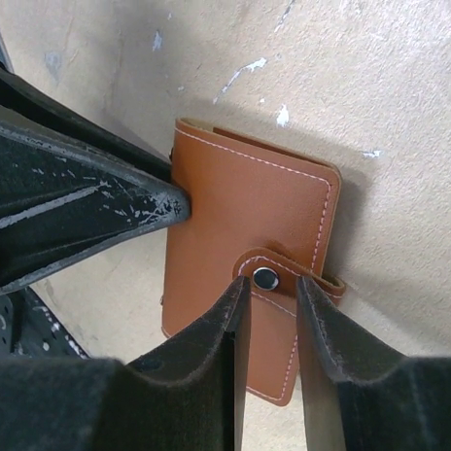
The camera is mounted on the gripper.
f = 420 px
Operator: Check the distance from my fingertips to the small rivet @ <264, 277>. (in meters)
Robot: Roughly 0.007 meters.
